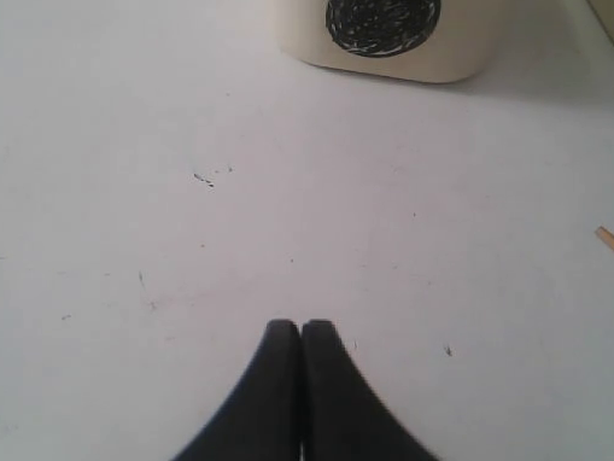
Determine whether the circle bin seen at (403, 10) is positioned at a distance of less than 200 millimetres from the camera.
No.
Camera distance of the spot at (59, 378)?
205 millimetres.
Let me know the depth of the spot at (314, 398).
87 millimetres.
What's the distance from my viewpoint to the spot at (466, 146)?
289 millimetres.
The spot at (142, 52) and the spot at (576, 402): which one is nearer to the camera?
The spot at (576, 402).
